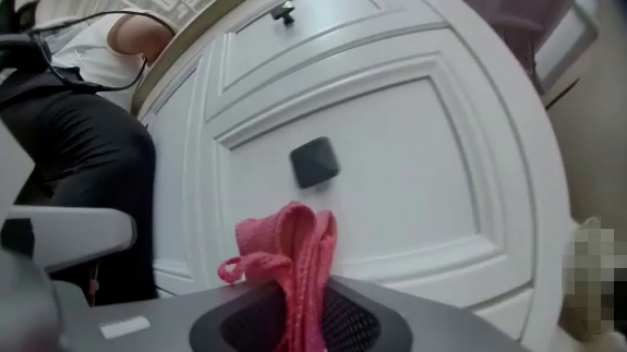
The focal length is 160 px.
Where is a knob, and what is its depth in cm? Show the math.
Position in the image: (314, 162)
Endpoints: (294, 170), (335, 154)
Span in pixels = √((335 - 294)² + (170 - 154)²) = 44 px
Physical span ≈ 3.0 cm
Distance from the camera = focal length · physical span / span in pixels = 160 · 3.0 / 44 = 10.9 cm
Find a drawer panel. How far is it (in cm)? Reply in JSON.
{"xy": [392, 174], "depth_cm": 10.2}
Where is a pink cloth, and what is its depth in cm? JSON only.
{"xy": [289, 283], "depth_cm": 8.7}
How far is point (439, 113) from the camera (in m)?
0.09
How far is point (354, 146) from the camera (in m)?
0.11
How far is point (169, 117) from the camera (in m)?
0.25
